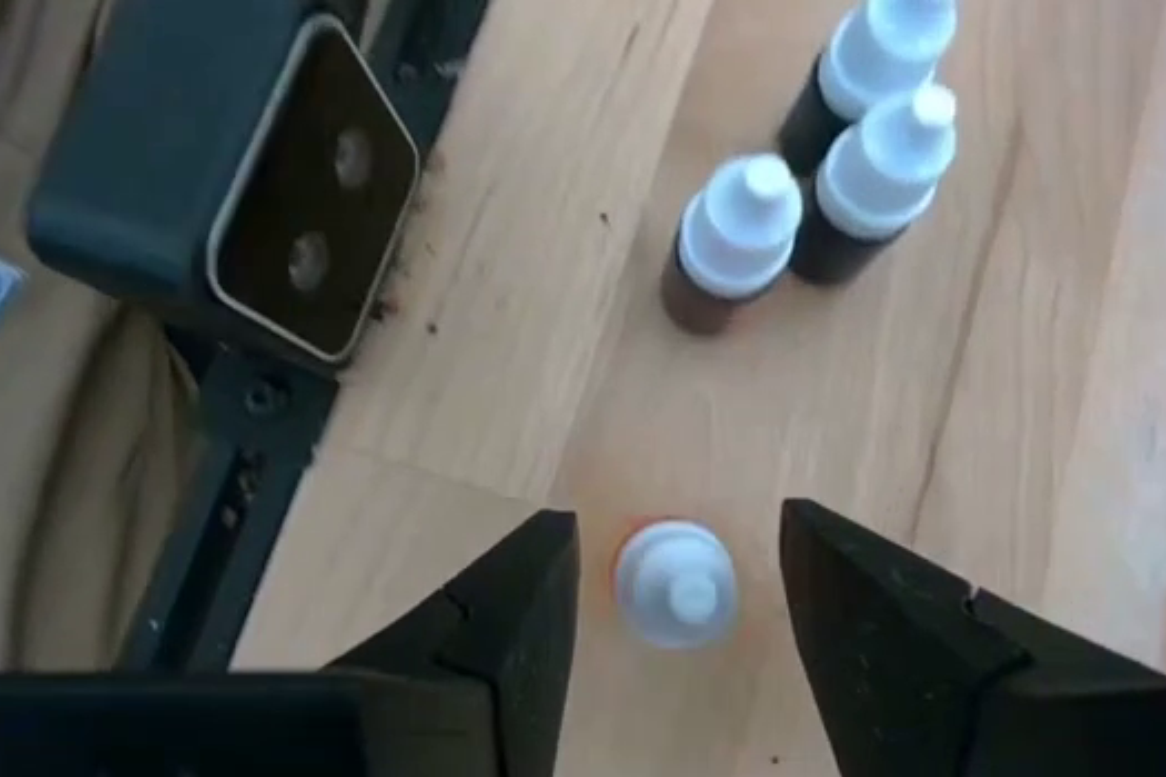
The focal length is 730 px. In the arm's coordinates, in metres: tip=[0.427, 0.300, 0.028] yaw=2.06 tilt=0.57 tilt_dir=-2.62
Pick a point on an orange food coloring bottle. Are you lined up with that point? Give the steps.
Orange food coloring bottle: at (671, 587)
Where the gripper would land: (682, 527)
Offset right in the picture ≈ -0.001 m
Offset up in the picture ≈ -0.008 m
Picture right, in the arm's axes = (cos(yaw), sin(yaw)) = (cos(2.06), sin(2.06)) = (-0.470, 0.883)
Picture up, in the arm's axes = (-sin(yaw), cos(yaw)) = (-0.883, -0.470)
Move = offset right × picture right + offset up × picture up = -0.001 × (-0.470, 0.883) + (-0.008) × (-0.883, -0.470) = (0.008, 0.003) m
New position = tip + move = (0.427, 0.300) + (0.008, 0.003) = (0.435, 0.303) m
Distance to move = √(0.008² + 0.003²) = 0.009 m
Lined up (within 0.02 m)? 0.009 < 0.02, so yes
